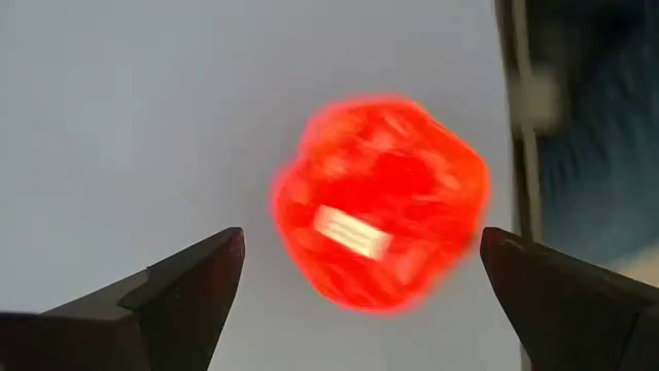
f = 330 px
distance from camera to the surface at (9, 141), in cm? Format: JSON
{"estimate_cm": 14.0}
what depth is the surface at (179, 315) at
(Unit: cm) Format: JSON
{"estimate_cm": 7.1}
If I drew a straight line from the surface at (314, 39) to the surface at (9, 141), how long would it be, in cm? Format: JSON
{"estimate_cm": 13.7}
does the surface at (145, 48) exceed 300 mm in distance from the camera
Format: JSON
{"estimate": false}
